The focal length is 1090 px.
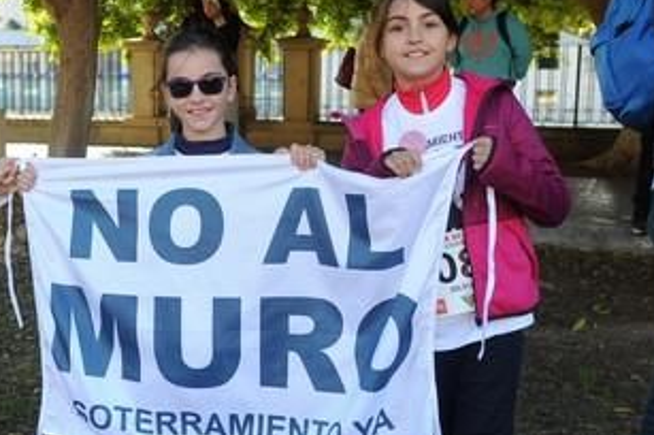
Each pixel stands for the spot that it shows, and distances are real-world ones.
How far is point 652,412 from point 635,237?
6.14m

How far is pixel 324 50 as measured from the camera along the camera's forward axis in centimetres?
1924

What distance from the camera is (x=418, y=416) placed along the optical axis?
2704 mm

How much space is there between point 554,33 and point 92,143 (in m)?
8.53

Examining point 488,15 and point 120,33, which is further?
point 120,33

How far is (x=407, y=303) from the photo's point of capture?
2707 mm

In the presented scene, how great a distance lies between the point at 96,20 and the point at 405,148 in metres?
7.45

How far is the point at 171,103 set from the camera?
115 inches

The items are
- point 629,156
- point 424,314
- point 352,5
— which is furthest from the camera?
point 352,5

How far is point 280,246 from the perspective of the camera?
2806 mm

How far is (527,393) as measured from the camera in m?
5.10

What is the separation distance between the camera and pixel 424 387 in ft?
8.85

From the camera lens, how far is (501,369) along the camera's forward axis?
273 centimetres

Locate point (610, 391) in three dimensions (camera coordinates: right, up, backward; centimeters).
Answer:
(130, -80, -516)

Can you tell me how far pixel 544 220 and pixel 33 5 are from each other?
16.0 metres

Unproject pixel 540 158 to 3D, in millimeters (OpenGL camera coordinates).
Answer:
(512, 141, -2709)

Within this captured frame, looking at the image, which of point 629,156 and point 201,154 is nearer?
point 201,154

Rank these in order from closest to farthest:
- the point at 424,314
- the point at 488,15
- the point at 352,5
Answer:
the point at 424,314
the point at 488,15
the point at 352,5

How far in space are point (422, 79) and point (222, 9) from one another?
309 inches

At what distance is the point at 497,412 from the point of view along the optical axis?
8.96 feet

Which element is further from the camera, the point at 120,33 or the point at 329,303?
the point at 120,33

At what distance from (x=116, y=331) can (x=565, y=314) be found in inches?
170

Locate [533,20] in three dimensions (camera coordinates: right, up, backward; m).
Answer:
(3.38, 3.24, -18.50)
